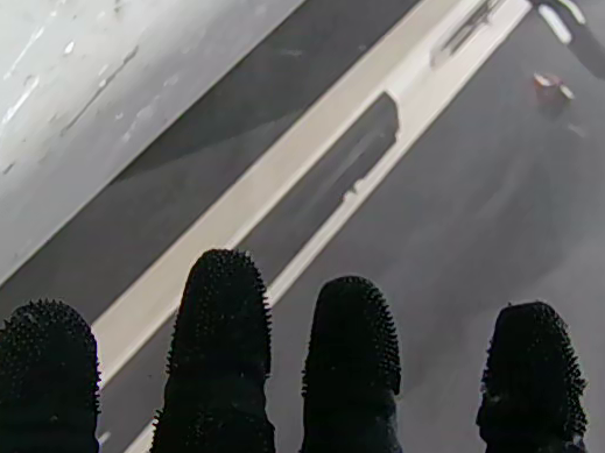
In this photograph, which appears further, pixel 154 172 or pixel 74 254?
pixel 154 172

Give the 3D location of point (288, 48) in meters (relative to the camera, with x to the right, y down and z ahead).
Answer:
(-0.013, -0.176, 0.654)

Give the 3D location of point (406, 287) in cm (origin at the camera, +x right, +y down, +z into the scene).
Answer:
(10.2, 6.0, 61.9)

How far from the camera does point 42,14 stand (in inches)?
11.99

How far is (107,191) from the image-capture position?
21.62 inches

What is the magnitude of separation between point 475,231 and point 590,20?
1.190ft

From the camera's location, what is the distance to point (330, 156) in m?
0.63

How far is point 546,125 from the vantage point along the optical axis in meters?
0.74

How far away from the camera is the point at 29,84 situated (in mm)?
335

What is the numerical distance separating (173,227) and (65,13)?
0.858 feet

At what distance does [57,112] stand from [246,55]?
0.929 ft

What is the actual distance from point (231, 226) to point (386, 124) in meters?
0.20

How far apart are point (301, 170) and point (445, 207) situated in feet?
0.52

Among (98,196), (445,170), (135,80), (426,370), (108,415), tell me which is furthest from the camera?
(445,170)

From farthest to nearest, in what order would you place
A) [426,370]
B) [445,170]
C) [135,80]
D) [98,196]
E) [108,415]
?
[445,170] > [426,370] > [98,196] > [108,415] > [135,80]

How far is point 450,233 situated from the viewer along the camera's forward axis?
0.65 metres

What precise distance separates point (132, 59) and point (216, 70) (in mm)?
170

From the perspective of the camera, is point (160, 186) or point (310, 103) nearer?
point (160, 186)

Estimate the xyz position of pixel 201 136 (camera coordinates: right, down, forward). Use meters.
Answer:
(-0.091, -0.080, 0.594)

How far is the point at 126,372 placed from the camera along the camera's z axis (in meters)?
0.52

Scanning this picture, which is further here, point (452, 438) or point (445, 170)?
point (445, 170)

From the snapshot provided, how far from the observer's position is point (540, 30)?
782mm

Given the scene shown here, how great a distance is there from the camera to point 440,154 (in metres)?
0.68
